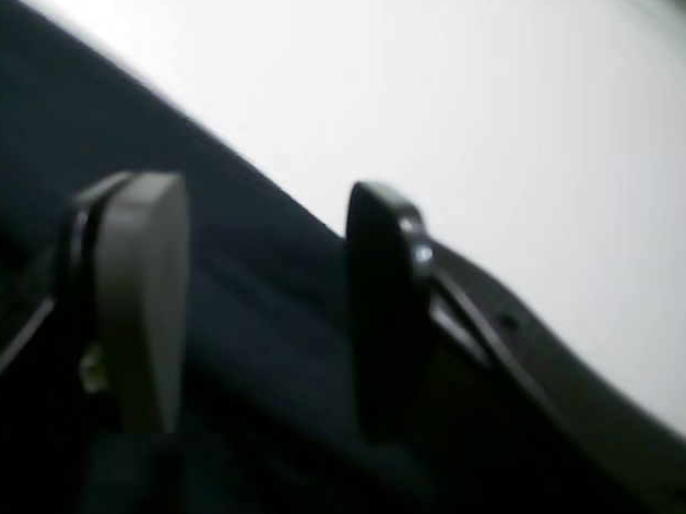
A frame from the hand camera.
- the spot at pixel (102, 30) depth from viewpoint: 266 mm
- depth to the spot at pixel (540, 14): 478 mm
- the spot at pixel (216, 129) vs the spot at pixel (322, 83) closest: The spot at pixel (216, 129)
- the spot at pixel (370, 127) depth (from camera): 331 mm
